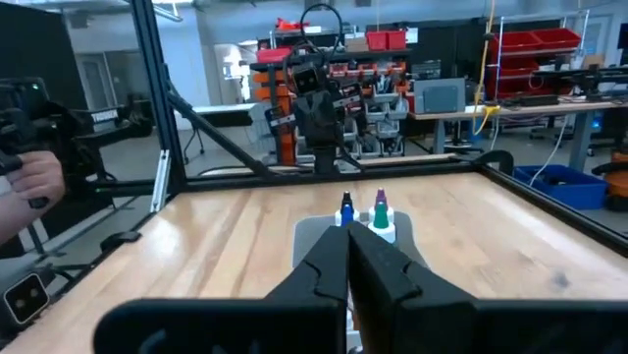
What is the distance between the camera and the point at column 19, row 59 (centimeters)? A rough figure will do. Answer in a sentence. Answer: In this image, the depth of the point at column 19, row 59 is roughly 217 cm.
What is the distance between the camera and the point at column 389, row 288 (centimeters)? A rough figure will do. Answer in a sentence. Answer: In this image, the depth of the point at column 389, row 288 is roughly 6 cm.
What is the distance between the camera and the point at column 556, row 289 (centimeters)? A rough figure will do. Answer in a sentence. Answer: In this image, the depth of the point at column 556, row 289 is roughly 36 cm.
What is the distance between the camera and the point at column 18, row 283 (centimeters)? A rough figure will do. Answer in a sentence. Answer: In this image, the depth of the point at column 18, row 283 is roughly 35 cm.
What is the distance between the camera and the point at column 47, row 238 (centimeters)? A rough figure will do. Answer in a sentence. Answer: In this image, the depth of the point at column 47, row 238 is roughly 237 cm.
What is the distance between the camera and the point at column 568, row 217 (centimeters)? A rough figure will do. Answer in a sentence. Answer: In this image, the depth of the point at column 568, row 217 is roughly 50 cm.
